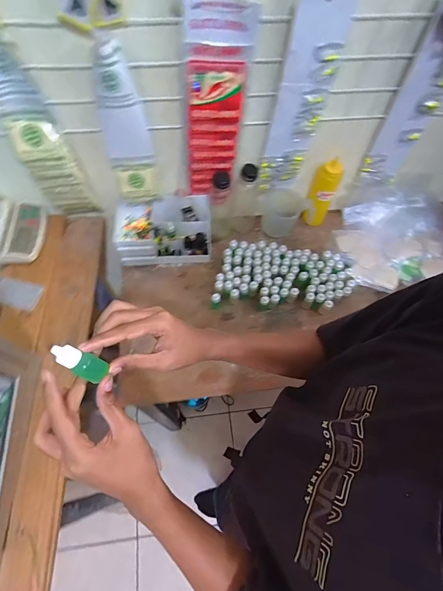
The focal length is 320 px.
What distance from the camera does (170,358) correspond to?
13.78 inches

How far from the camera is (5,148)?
2.274 feet

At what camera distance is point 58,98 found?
589 millimetres

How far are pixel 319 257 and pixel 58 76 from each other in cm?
64.4

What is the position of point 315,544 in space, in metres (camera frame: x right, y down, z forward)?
(0.072, 0.190, 0.235)

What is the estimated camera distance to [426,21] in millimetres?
513

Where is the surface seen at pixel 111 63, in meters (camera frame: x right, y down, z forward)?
(-0.173, -0.367, 0.511)

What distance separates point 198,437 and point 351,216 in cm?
102.1

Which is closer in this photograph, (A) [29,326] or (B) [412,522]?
(B) [412,522]

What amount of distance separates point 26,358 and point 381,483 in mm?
586

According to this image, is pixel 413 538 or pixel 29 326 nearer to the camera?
pixel 413 538

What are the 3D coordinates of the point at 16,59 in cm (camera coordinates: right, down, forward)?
(-33.0, -37.8, 52.0)

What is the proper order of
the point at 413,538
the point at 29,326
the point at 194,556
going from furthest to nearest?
the point at 29,326 → the point at 194,556 → the point at 413,538

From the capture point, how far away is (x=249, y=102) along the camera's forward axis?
2.043 ft

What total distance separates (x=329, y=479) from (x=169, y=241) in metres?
0.667

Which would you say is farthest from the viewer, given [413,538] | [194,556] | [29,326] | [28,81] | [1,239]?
[1,239]

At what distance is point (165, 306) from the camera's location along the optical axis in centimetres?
76.6

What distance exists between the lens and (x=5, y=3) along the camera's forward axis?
457 millimetres

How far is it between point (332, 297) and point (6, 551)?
75.8cm

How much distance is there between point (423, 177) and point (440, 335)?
74.9cm

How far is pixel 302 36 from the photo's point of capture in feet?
1.859

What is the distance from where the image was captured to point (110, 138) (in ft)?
2.061

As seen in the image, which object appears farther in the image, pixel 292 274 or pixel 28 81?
pixel 292 274
